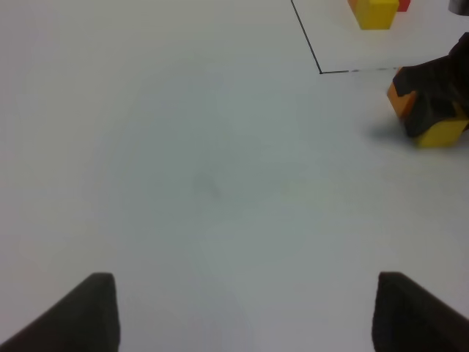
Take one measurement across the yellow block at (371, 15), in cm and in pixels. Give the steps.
True size ≈ 5.0 cm
Edge pixels: (355, 15), (394, 15)
Apparent size = 394 − 355 = 39 px
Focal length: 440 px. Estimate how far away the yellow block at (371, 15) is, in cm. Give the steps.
Depth = focal length × true size ÷ apparent size = 440 × 5.0 ÷ 39 = 56.4 cm
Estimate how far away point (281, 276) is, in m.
0.383
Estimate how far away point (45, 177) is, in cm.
43.5
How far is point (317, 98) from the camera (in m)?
0.517
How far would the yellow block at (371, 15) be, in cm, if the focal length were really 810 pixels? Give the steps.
Depth = focal length × true size ÷ apparent size = 810 × 5.0 ÷ 39 = 103.8 cm
